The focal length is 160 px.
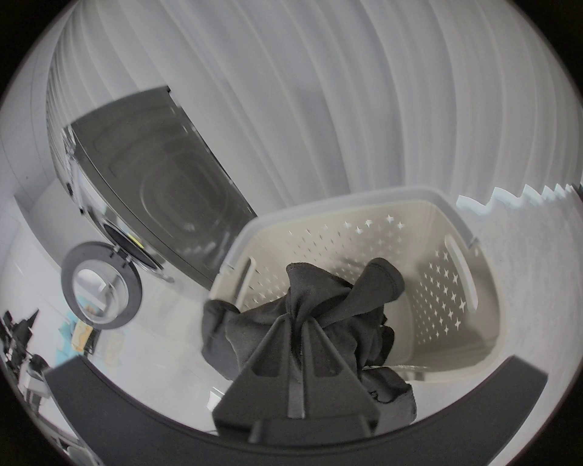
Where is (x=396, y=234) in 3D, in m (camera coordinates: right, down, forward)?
(0.206, 0.004, 0.275)

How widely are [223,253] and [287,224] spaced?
0.323m

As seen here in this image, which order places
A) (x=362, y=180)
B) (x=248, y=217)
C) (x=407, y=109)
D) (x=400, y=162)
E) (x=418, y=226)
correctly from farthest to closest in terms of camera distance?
(x=248, y=217), (x=362, y=180), (x=400, y=162), (x=407, y=109), (x=418, y=226)

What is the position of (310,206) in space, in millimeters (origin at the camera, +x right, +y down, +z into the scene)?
(35, -49, 295)

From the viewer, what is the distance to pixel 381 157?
0.436 meters

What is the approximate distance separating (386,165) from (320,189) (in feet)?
0.928

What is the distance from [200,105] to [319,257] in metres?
0.658

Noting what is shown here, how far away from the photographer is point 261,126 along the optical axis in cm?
44.2

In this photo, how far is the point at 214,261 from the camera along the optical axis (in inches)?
19.45

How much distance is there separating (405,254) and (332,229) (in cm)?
17.9

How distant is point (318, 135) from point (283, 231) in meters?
0.350

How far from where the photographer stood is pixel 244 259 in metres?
0.322

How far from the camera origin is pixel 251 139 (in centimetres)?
55.8

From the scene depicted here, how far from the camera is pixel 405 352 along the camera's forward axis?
0.951 ft

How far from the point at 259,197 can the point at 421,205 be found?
619 millimetres

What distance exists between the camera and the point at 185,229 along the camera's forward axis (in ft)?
1.361

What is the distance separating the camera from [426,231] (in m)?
0.227

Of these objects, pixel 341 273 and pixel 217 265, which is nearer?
pixel 341 273

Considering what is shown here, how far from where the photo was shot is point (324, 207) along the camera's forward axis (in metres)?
0.287

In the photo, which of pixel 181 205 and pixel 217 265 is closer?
pixel 181 205

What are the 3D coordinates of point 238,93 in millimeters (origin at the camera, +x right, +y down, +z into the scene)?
(-158, -415, 360)

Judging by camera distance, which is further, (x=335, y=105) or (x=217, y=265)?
(x=217, y=265)

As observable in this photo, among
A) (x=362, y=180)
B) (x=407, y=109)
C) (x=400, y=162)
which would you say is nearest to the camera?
(x=407, y=109)
